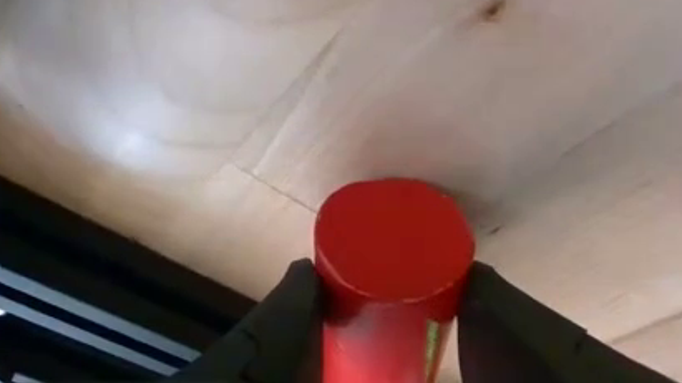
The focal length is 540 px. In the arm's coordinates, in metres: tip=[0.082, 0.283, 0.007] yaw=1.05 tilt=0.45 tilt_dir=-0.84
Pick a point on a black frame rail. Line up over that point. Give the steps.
Black frame rail: at (38, 274)
Going straight down, the gripper lands at: (374, 290)
Gap right in the image ≈ -0.072 m
Gap up in the image ≈ -0.003 m
Image right, in the arm's axes = (cos(yaw), sin(yaw)) = (cos(1.05), sin(1.05)) = (0.498, 0.867)
Image up, in the arm's axes = (-sin(yaw), cos(yaw)) = (-0.867, 0.498)
Move = gap right × image right + gap up × image up = -0.072 × (0.498, 0.867) + (-0.003) × (-0.867, 0.498) = (-0.033, -0.064) m
New position = tip + move = (0.082, 0.283) + (-0.033, -0.064) = (0.049, 0.219) m
Distance to move = √((-0.033)² + (-0.064)²) = 0.072 m
Lined up to begin with (within 0.02 m)? 0.072 ≥ 0.02, so no
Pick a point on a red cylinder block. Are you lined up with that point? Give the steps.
Red cylinder block: at (394, 232)
Going straight down, the gripper lands at: (374, 290)
Gap right in the image ≈ 0.003 m
Gap up in the image ≈ 0.015 m
Image right, in the arm's axes = (cos(yaw), sin(yaw)) = (cos(1.05), sin(1.05)) = (0.498, 0.867)
Image up, in the arm's axes = (-sin(yaw), cos(yaw)) = (-0.867, 0.498)
Move = gap right × image right + gap up × image up = 0.003 × (0.498, 0.867) + 0.015 × (-0.867, 0.498) = (-0.012, 0.010) m
New position = tip + move = (0.082, 0.283) + (-0.012, 0.010) = (0.070, 0.293) m
Distance to move = √((-0.012)² + 0.010²) = 0.016 m
Lined up (within 0.02 m)? 0.016 < 0.02, so yes
